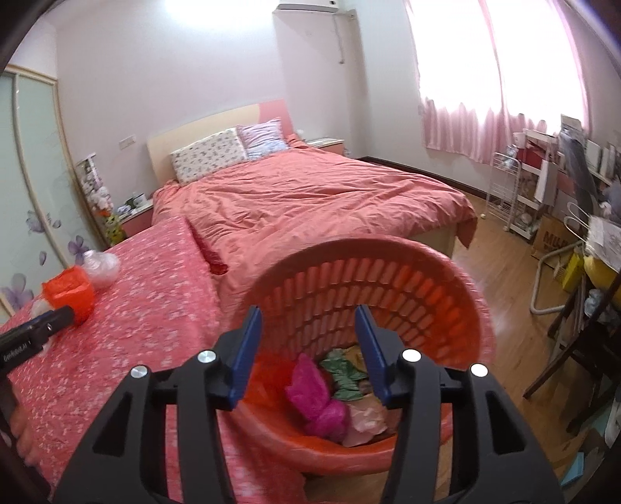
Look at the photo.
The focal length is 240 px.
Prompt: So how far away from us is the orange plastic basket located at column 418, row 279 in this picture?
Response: 288 millimeters from the camera.

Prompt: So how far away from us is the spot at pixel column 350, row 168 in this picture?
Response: 1391 millimeters from the camera.

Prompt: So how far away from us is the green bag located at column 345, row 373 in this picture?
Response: 359 millimeters from the camera.

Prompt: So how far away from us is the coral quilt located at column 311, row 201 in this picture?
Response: 1060 millimeters from the camera.

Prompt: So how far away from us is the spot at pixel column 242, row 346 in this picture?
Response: 86 millimeters from the camera.

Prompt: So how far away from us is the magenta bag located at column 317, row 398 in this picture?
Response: 290 millimeters from the camera.

